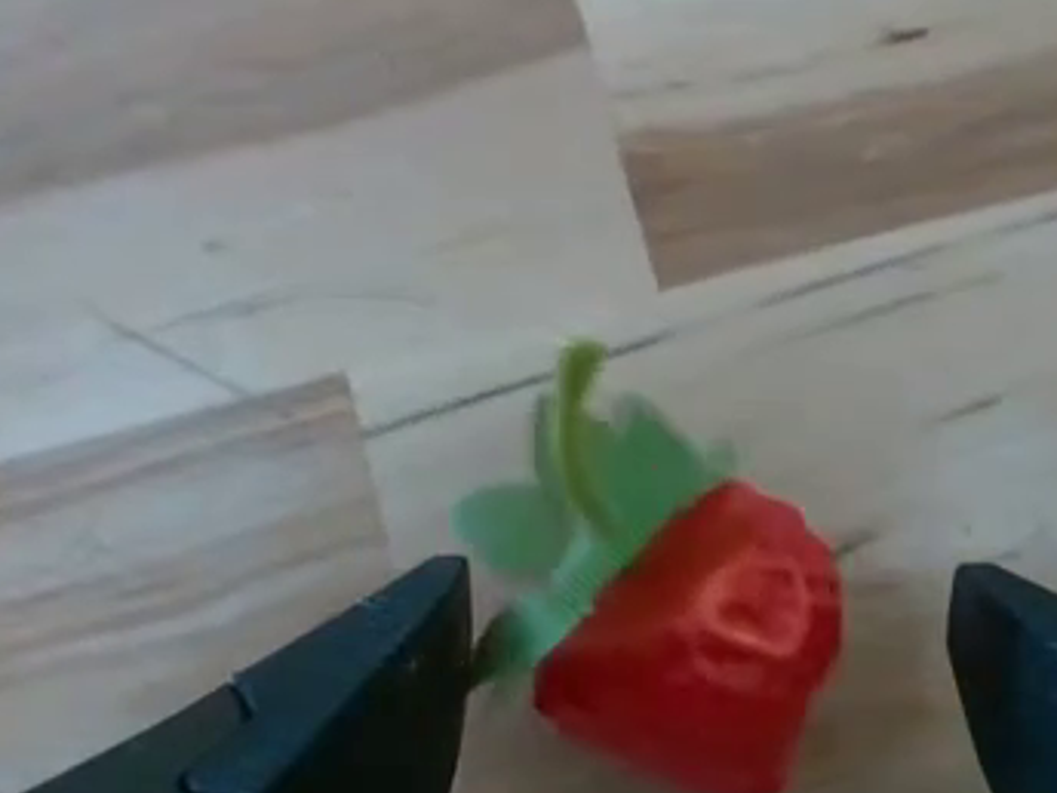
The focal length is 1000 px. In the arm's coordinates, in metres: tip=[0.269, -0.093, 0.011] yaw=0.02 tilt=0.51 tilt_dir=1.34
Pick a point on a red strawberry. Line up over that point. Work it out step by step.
Red strawberry: pixel (695, 634)
Spot straight below the gripper: (706, 614)
Offset right in the image ≈ -0.005 m
Offset up in the image ≈ -0.001 m
Image right, in the arm's axes = (cos(yaw), sin(yaw)) = (cos(0.02), sin(0.02)) = (1.000, 0.020)
Image up, in the arm's axes = (-sin(yaw), cos(yaw)) = (-0.020, 1.000)
Move = offset right × image right + offset up × image up = -0.005 × (1.000, 0.020) + (-0.001) × (-0.020, 1.000) = (-0.005, -0.001) m
Target = tip + move = (0.269, -0.093) + (-0.005, -0.001) = (0.264, -0.094) m
Length of the move = √((-0.005)² + (-0.001)²) = 0.005 m
Lined up before moving (within 0.02 m)? 0.005 < 0.02, so yes
